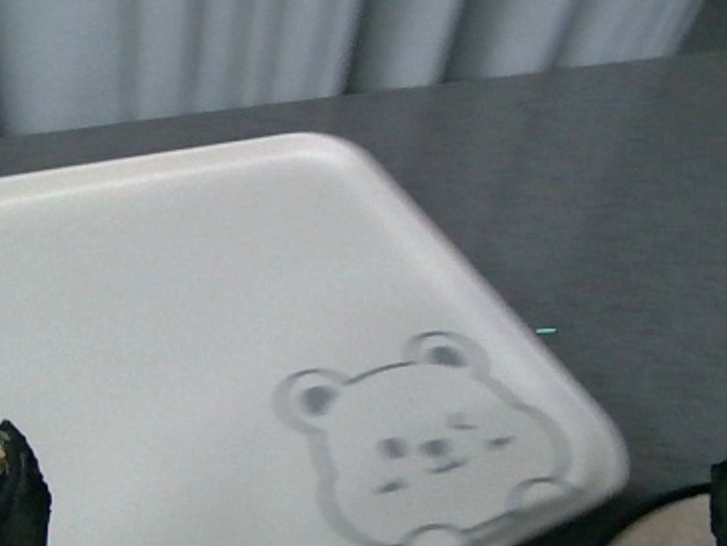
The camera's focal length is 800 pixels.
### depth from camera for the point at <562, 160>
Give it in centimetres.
54.6 centimetres

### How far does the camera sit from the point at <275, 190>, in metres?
0.463 metres

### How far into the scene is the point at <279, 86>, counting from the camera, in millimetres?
520 millimetres

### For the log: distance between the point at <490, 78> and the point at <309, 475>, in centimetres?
40.2 centimetres

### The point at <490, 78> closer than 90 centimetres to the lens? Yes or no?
yes

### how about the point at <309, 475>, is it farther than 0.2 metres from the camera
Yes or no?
yes

